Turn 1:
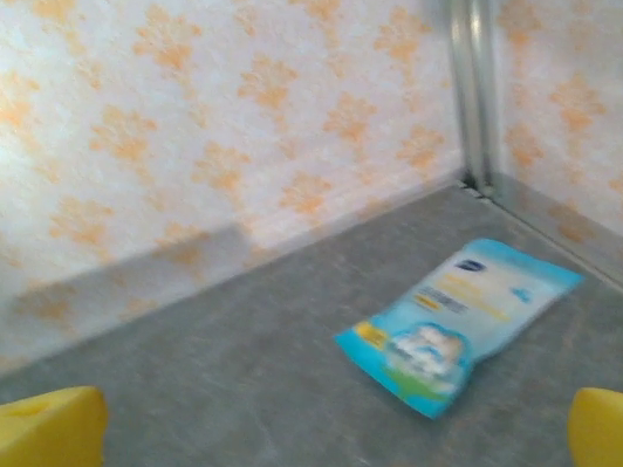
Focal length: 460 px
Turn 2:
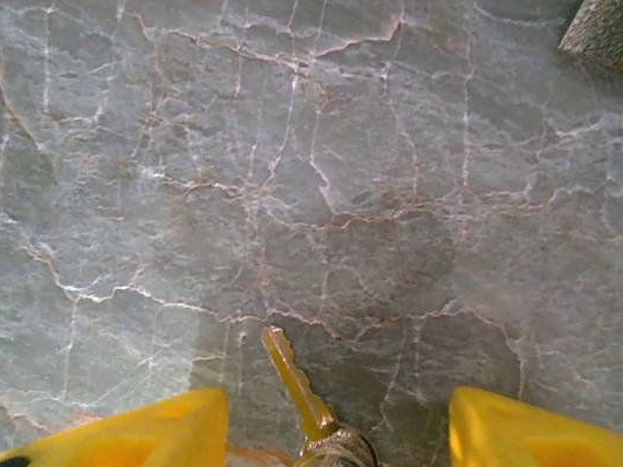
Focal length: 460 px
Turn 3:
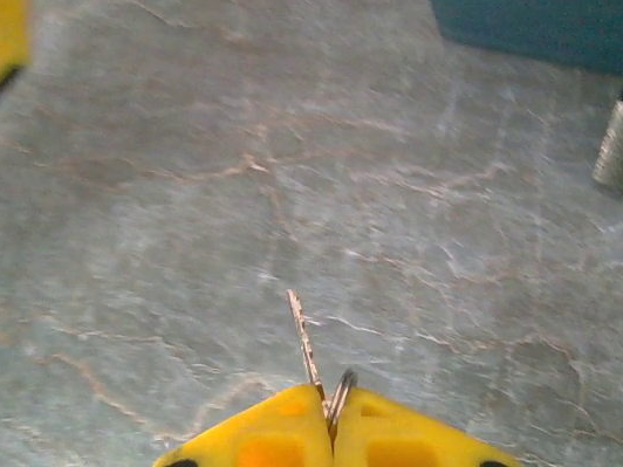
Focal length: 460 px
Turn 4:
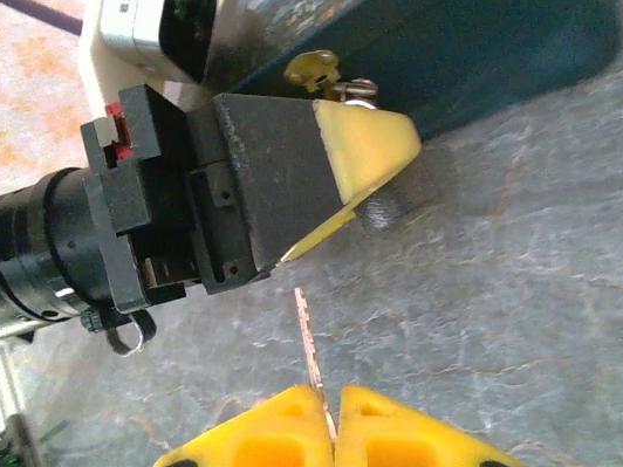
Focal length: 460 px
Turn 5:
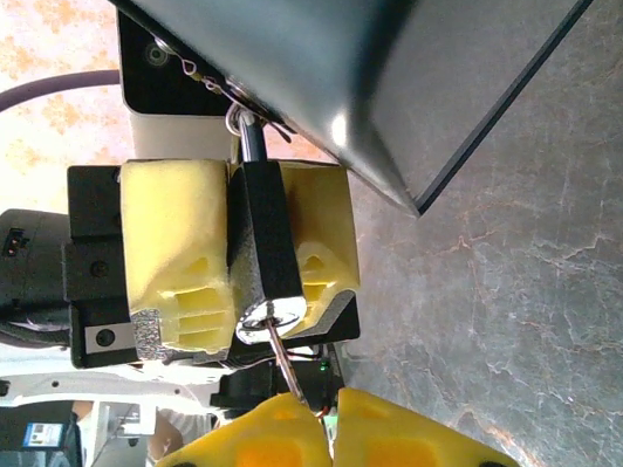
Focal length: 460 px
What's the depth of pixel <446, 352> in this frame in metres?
0.270 m
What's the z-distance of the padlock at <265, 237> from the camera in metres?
0.084 m
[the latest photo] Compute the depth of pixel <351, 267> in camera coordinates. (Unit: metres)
0.110 m
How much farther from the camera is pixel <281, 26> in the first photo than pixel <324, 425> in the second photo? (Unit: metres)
0.330 m
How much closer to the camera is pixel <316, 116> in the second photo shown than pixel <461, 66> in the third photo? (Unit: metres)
0.075 m
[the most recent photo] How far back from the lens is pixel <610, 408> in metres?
0.148 m
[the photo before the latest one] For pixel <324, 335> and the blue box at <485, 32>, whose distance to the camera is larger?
pixel <324, 335>
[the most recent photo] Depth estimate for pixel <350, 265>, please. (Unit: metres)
0.109 m
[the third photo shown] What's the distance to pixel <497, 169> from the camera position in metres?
0.158 m
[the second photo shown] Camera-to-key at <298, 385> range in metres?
0.097 m
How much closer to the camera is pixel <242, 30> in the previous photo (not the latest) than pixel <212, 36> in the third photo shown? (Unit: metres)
0.035 m
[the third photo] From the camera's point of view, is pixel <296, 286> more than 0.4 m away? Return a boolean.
false
